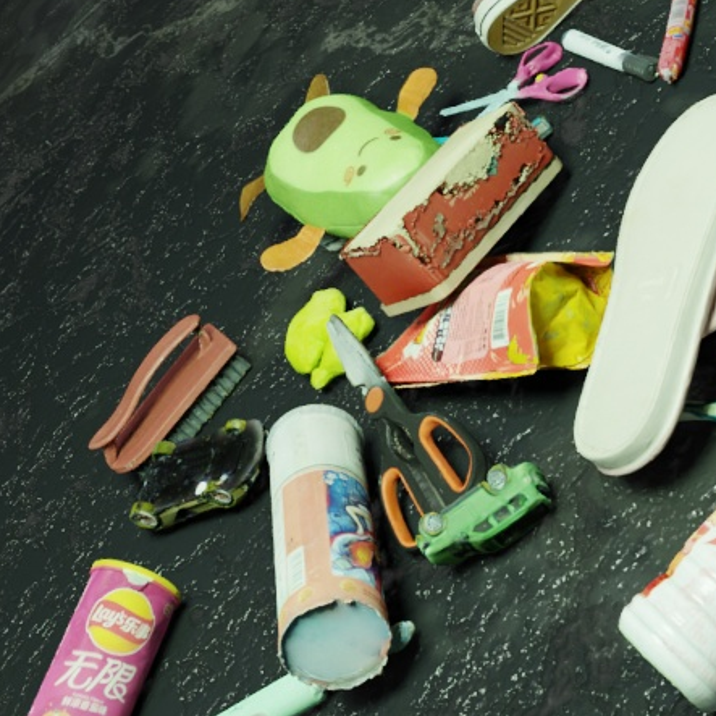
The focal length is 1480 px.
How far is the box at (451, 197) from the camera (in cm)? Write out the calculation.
Edges: (541, 122), (374, 295)
Real span parallel to the image plane ~ 17.8 cm
Apparent span = sqrt((541 - 374)**2 + (295 - 122)**2) = 240 px
Depth = focal length * real span / apparent span = 1480 * 17.8 / 240 = 109.8 cm
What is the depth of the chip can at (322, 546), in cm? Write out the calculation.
Edges: (313, 403), (342, 689)
Real span parallel to the image plane ~ 19.0 cm
Apparent span = sqrt((342 - 313)**2 + (689 - 403)**2) = 287 px
Depth = focal length * real span / apparent span = 1480 * 19.0 / 287 = 98.0 cm
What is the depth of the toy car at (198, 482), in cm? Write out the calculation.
Edges: (132, 504), (264, 459)
Real span parallel to the image plane ~ 11.0 cm
Apparent span = sqrt((264 - 132)**2 + (504 - 459)**2) = 139 px
Depth = focal length * real span / apparent span = 1480 * 11.0 / 139 = 117.1 cm
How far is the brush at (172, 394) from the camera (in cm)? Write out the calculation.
Edges: (217, 327), (105, 461)
Real span parallel to the image plane ~ 14.8 cm
Apparent span = sqrt((217 - 105)**2 + (461 - 327)**2) = 175 px
Depth = focal length * real span / apparent span = 1480 * 14.8 / 175 = 125.2 cm
